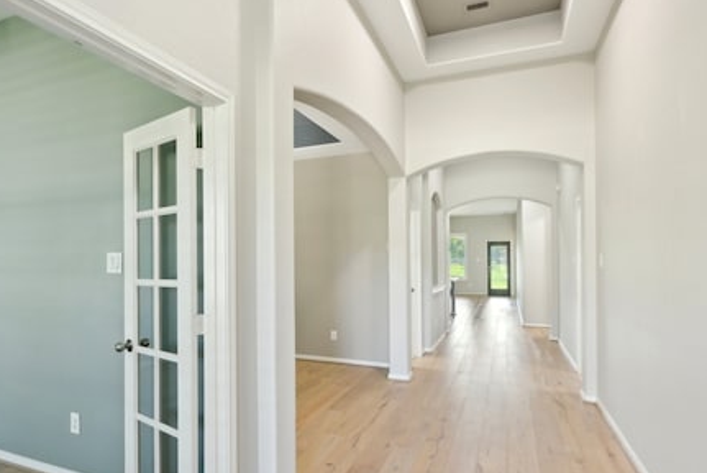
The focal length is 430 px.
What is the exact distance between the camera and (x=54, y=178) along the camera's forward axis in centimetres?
253

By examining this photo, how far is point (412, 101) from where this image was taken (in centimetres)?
479

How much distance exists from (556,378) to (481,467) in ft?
8.43

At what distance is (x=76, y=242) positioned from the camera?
96.2 inches

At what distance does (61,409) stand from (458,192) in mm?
6880

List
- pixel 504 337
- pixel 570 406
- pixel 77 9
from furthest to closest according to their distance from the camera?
pixel 504 337
pixel 570 406
pixel 77 9

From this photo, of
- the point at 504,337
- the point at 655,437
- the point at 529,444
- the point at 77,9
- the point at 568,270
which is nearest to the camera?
the point at 77,9

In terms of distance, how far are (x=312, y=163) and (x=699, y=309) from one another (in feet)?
14.9

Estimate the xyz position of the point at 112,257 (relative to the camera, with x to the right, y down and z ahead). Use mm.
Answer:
(-1381, 119, 2315)

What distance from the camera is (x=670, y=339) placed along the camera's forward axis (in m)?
2.28

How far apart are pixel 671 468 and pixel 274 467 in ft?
6.58

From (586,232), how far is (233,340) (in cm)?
361

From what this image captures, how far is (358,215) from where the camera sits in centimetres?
556

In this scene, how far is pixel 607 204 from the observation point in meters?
3.65

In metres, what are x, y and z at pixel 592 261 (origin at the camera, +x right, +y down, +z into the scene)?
(2.17, 0.25, 4.09)

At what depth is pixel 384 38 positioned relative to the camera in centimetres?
385

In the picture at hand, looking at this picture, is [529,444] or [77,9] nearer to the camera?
[77,9]

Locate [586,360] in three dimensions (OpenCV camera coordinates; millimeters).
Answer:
(2185, 1190, 4175)

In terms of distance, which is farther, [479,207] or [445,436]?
[479,207]

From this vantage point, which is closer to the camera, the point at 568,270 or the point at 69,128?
the point at 69,128

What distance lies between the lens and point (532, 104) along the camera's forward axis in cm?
437

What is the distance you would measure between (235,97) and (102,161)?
1.10m

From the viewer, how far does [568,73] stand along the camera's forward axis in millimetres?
4300
